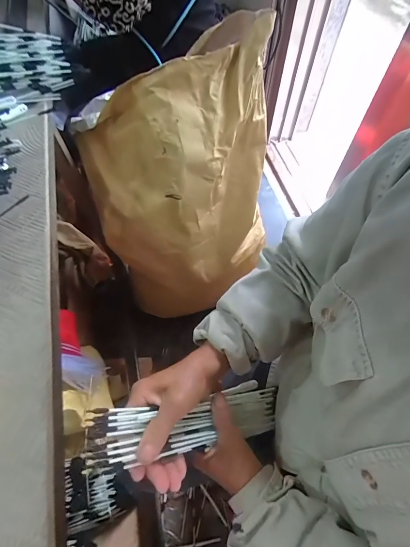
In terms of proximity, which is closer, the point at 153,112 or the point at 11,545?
the point at 11,545

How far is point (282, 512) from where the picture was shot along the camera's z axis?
293 mm

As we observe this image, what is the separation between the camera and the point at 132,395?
0.300 metres

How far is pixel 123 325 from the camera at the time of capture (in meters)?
1.234

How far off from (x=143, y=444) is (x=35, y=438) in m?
0.105

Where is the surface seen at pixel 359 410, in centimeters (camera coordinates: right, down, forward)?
(10.7, 9.4, 21.1)

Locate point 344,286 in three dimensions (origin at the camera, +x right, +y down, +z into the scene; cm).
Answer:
(10.8, 1.0, 23.5)

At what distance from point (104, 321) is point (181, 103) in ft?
2.898

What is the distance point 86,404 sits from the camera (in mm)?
801

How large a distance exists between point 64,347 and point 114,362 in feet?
1.348

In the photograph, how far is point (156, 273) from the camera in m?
0.821

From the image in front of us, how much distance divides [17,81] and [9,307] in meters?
0.475

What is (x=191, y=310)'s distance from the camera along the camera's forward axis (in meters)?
1.059

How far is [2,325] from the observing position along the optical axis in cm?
33.9

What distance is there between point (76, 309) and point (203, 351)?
936 mm

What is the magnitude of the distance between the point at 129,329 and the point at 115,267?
0.863 feet

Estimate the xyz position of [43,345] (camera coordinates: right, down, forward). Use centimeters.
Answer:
(-17.8, 7.8, 33.0)

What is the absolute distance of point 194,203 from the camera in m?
0.697

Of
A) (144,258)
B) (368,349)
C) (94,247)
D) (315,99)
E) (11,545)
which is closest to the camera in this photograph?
(368,349)

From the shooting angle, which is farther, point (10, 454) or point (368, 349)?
point (10, 454)

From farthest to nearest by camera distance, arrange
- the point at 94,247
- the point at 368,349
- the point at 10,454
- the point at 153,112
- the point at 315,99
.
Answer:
the point at 315,99 > the point at 94,247 > the point at 153,112 > the point at 10,454 > the point at 368,349

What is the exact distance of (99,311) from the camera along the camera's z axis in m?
1.212

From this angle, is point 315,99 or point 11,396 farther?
point 315,99
